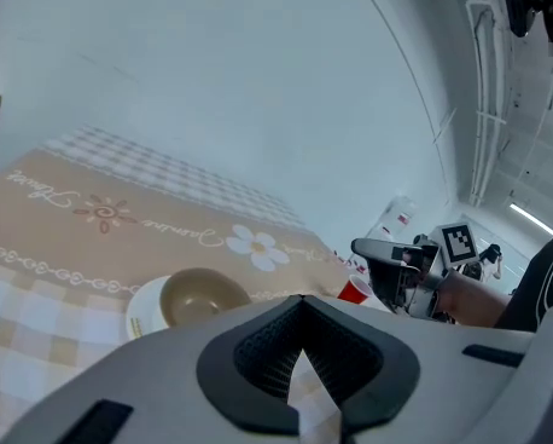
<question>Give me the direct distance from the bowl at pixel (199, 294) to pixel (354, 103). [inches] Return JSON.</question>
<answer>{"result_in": 49.0}</answer>
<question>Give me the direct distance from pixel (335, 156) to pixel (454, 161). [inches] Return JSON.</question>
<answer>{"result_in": 96.9}</answer>
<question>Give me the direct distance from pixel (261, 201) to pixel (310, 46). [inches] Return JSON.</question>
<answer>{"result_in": 32.8}</answer>
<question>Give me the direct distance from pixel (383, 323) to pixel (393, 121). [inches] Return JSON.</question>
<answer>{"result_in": 63.2}</answer>
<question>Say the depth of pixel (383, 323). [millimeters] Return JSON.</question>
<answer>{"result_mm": 64}</answer>
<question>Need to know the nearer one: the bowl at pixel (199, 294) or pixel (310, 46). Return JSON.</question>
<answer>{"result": "bowl at pixel (199, 294)"}</answer>
